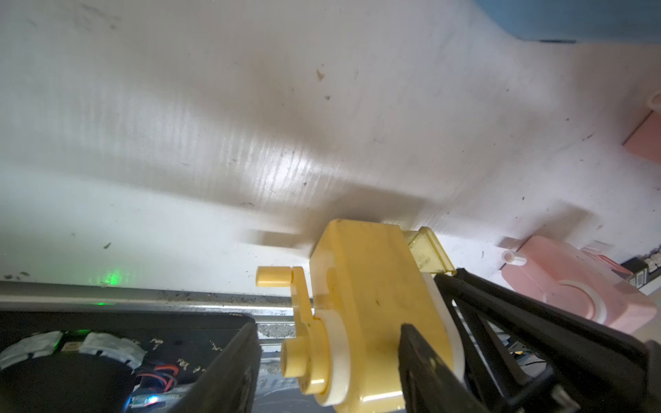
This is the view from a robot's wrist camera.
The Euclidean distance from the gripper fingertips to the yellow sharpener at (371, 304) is 0.9 in.
